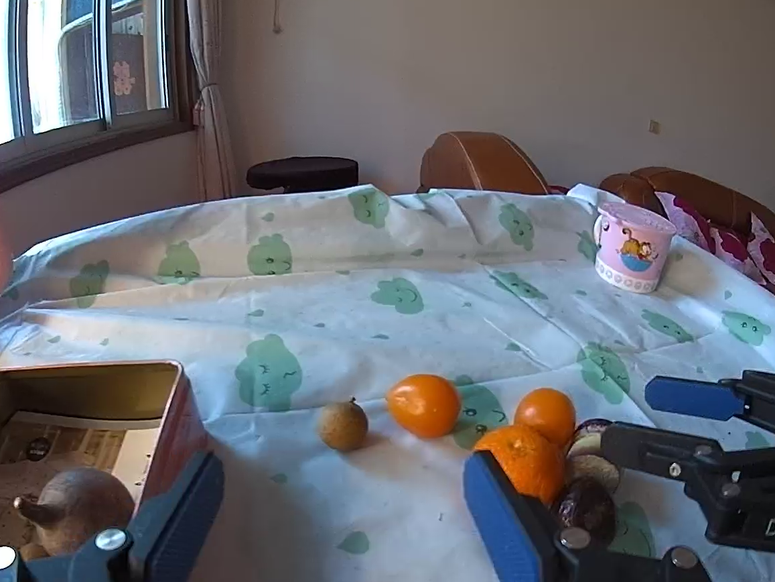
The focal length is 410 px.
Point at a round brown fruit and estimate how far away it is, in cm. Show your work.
Position in the image: (344, 422)
Edges: (318, 433), (367, 420)
Span in the image = √((367 − 318)² + (433 − 420)²) = 51 px
Real span ≈ 2.5 cm
Depth = focal length × real span ÷ span in the image = 410 × 2.5 ÷ 51 = 20.1 cm
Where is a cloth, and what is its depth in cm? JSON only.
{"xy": [292, 304], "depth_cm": 34.6}
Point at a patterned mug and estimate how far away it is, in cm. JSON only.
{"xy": [634, 237], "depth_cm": 35.0}
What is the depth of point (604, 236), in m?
0.392
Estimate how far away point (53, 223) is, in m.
1.115
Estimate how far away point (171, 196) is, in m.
1.882
